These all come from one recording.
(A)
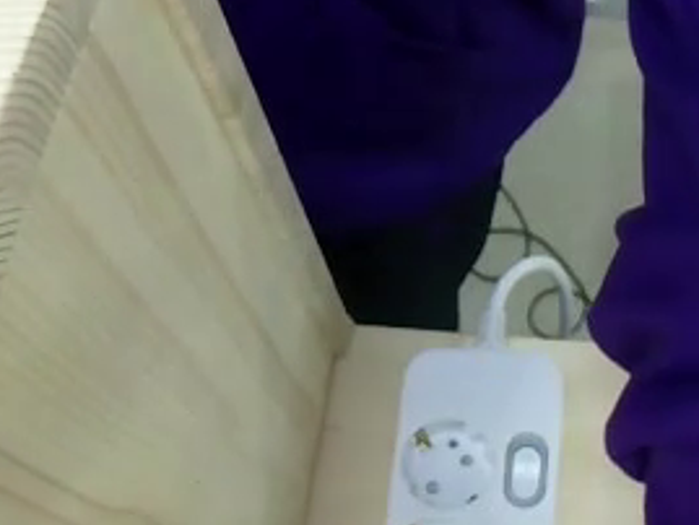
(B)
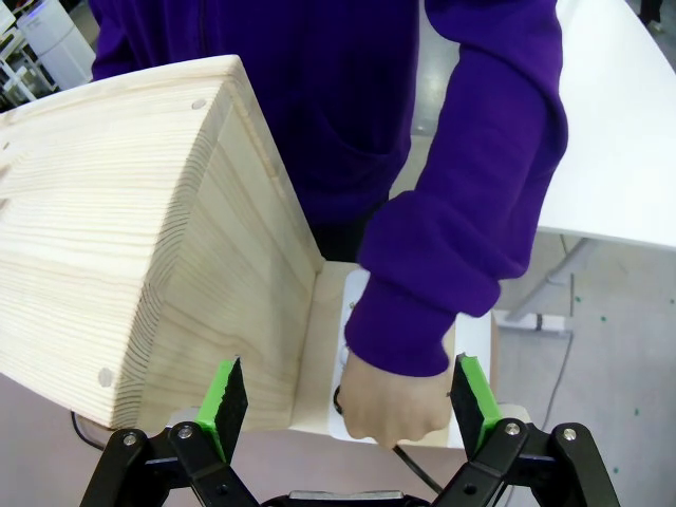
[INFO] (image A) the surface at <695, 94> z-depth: 285 mm.
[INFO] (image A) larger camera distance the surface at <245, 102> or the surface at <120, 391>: The surface at <245, 102>.
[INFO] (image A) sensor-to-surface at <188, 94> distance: 248 mm.
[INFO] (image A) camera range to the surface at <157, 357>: 245 mm.
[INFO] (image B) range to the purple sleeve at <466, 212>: 243 mm.
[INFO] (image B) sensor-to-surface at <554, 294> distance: 1309 mm.
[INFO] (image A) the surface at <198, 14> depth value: 236 mm.
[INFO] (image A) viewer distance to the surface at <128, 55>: 211 mm.
